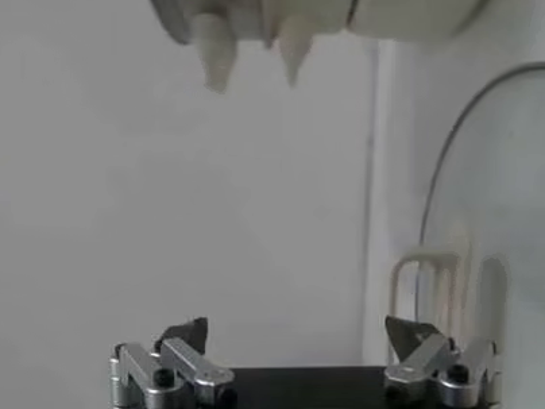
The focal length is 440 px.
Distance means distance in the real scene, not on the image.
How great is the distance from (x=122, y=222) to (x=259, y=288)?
0.24 m

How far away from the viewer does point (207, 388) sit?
14.9cm

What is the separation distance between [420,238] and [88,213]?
511 mm

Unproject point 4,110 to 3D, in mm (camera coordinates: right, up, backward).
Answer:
(-402, 141, -667)

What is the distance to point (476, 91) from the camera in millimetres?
306

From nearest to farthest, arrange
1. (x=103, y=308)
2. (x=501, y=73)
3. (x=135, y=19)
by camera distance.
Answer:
(x=501, y=73) < (x=135, y=19) < (x=103, y=308)

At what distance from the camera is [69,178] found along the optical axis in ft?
2.23

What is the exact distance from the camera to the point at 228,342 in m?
0.70

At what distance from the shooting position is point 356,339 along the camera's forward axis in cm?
68.8

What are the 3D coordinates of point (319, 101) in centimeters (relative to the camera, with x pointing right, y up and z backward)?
(6.8, 15.0, -65.8)

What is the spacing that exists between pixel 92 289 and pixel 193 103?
33.3 cm

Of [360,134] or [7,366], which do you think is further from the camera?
[7,366]

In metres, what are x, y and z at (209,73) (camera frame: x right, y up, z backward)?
(-0.044, 0.091, -0.312)

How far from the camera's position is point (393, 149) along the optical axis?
534 mm

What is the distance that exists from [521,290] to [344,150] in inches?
17.46

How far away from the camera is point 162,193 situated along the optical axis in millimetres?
681

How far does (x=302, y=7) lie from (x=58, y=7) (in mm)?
519

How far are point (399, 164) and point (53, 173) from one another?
51.2cm

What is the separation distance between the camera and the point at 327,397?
0.15 meters

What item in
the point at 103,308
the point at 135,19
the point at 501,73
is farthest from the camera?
the point at 103,308

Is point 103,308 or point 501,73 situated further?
point 103,308

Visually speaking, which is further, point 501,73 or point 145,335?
point 145,335

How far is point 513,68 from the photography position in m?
0.26
